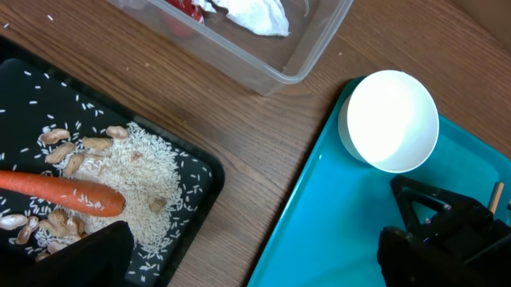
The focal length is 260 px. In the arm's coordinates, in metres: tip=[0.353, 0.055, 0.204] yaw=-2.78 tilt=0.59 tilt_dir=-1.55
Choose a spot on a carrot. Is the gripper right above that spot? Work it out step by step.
Carrot: pixel (53, 190)
Going straight down, the gripper lands at: (216, 190)
Error right in the image ≈ -0.158 m
Error up in the image ≈ 0.002 m
Image right, in the arm's axes = (cos(yaw), sin(yaw)) = (cos(-2.78), sin(-2.78)) = (-0.935, -0.354)
Image up, in the arm's axes = (-sin(yaw), cos(yaw)) = (0.354, -0.935)
Move = error right · image right + error up · image up = -0.158 · (-0.935, -0.354) + 0.002 · (0.354, -0.935) = (0.148, 0.054) m
Target = tip + move = (0.353, 0.055) + (0.148, 0.054) = (0.501, 0.109) m
Distance to move = √(0.148² + 0.054²) = 0.158 m
Lined up (within 0.02 m)? 0.158 ≥ 0.02, so no
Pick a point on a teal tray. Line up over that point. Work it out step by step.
Teal tray: pixel (341, 207)
Going straight down, the gripper lands at: (216, 190)
Error right in the image ≈ 0.158 m
Error up in the image ≈ -0.024 m
Image right, in the arm's axes = (cos(yaw), sin(yaw)) = (cos(-2.78), sin(-2.78)) = (-0.935, -0.354)
Image up, in the arm's axes = (-sin(yaw), cos(yaw)) = (0.354, -0.935)
Move = error right · image right + error up · image up = 0.158 · (-0.935, -0.354) + (-0.024) · (0.354, -0.935) = (-0.156, -0.033) m
Target = tip + move = (0.353, 0.055) + (-0.156, -0.033) = (0.197, 0.022) m
Distance to move = √((-0.156)² + (-0.033)²) = 0.159 m
Already lined up (within 0.02 m)? 0.159 ≥ 0.02, so no
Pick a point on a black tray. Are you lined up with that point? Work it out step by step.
Black tray: pixel (24, 119)
Going straight down, the gripper lands at: (216, 190)
Error right in the image ≈ -0.199 m
Error up in the image ≈ 0.074 m
Image right, in the arm's axes = (cos(yaw), sin(yaw)) = (cos(-2.78), sin(-2.78)) = (-0.935, -0.354)
Image up, in the arm's axes = (-sin(yaw), cos(yaw)) = (0.354, -0.935)
Move = error right · image right + error up · image up = -0.199 · (-0.935, -0.354) + 0.074 · (0.354, -0.935) = (0.212, 0.001) m
Target = tip + move = (0.353, 0.055) + (0.212, 0.001) = (0.565, 0.056) m
Distance to move = √(0.212² + 0.001²) = 0.212 m
Lined up (within 0.02 m)? 0.212 ≥ 0.02, so no
